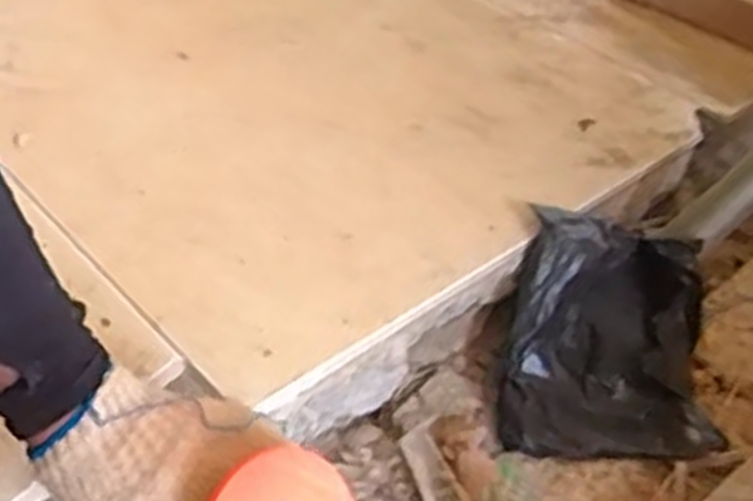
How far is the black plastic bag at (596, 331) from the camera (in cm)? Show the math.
Edge pixels: (580, 213), (580, 460)
Real size ≈ 16.3 cm
Size in the image = 460 − 213 = 247 px
Focal length ≈ 990 px
Distance from the camera = focal length × real size / size in the image = 990 × 16.3 / 247 = 65.3 cm
